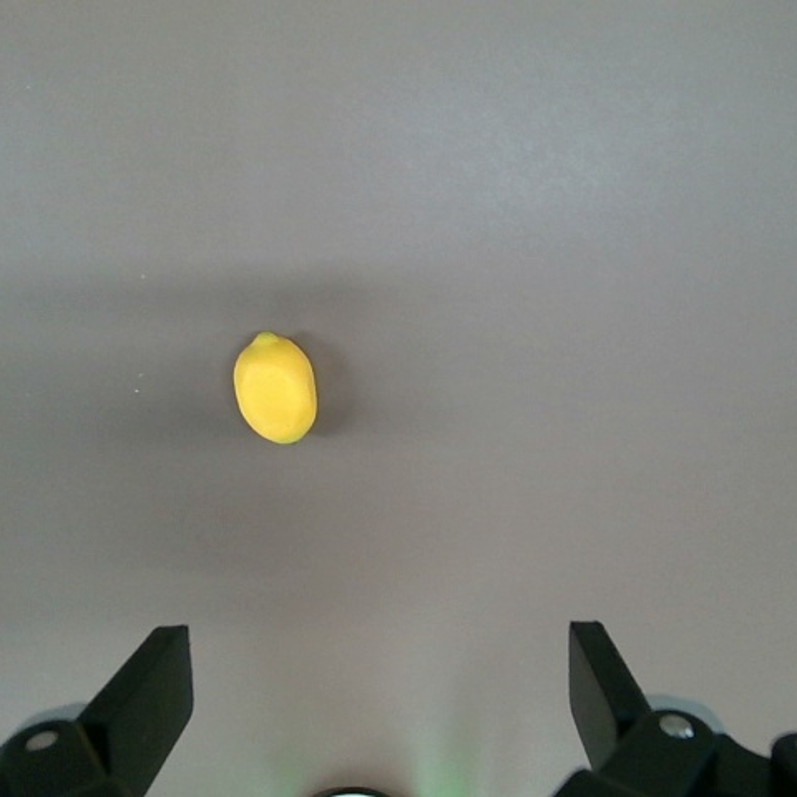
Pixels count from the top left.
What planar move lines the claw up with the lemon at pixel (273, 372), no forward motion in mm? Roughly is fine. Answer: Left: 100 mm / up: 43 mm
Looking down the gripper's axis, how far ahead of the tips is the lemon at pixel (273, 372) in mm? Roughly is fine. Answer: 334 mm
